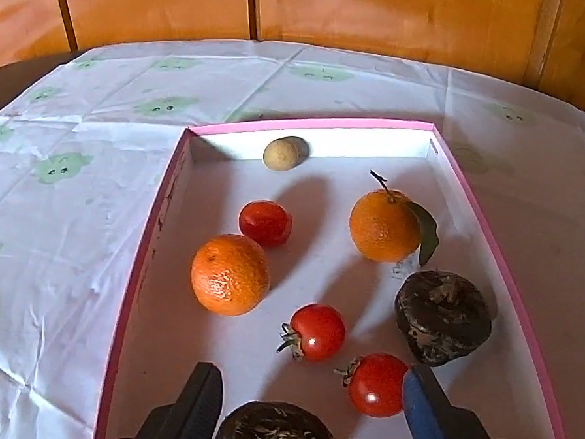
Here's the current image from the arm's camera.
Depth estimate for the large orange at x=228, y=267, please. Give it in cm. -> about 18.1 centimeters
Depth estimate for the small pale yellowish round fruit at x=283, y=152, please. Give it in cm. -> about 27.0 centimeters
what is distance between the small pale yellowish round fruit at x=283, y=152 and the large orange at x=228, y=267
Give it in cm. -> about 12.0 centimeters
